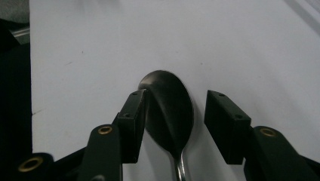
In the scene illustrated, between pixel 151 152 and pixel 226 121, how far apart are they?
0.169 ft

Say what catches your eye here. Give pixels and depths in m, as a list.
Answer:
- spoon (169, 109): 0.085 m

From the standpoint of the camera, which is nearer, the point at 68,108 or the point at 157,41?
the point at 68,108

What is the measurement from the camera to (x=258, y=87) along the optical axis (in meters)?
0.116

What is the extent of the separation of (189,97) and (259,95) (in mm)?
56

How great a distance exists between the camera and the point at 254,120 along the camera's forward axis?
0.107 m

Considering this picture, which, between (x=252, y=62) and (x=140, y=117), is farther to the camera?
(x=252, y=62)

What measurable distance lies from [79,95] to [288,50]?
165 millimetres

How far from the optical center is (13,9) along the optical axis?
106.3cm

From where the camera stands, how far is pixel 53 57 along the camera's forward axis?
138mm

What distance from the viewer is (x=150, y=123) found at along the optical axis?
0.291 ft

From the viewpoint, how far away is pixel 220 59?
0.128 meters

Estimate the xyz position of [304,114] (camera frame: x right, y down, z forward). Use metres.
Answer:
(0.095, 0.016, 0.106)

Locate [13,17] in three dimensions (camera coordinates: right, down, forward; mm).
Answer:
(-927, -461, 1033)

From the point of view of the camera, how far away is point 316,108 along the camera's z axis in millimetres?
108

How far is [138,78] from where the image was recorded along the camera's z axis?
0.125 metres

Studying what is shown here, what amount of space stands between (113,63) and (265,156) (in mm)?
115

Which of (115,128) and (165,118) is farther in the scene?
(165,118)
